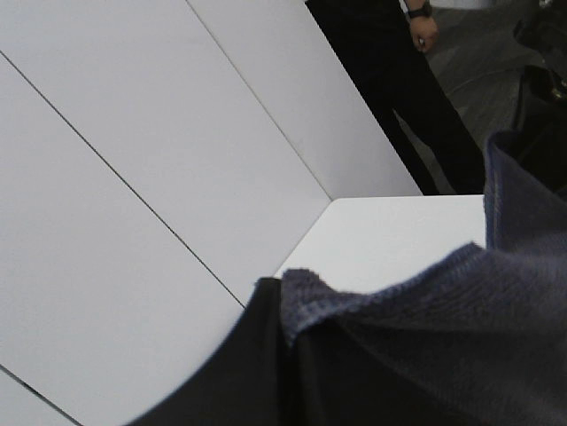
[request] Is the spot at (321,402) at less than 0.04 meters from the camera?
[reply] no
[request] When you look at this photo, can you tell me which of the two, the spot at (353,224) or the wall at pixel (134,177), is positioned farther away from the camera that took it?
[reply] spot at (353,224)
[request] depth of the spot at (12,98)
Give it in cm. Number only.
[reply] 82.1
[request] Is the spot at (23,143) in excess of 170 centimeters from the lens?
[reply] no
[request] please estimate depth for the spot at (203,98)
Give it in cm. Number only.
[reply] 104.3
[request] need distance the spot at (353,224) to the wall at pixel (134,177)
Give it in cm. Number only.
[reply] 54.1
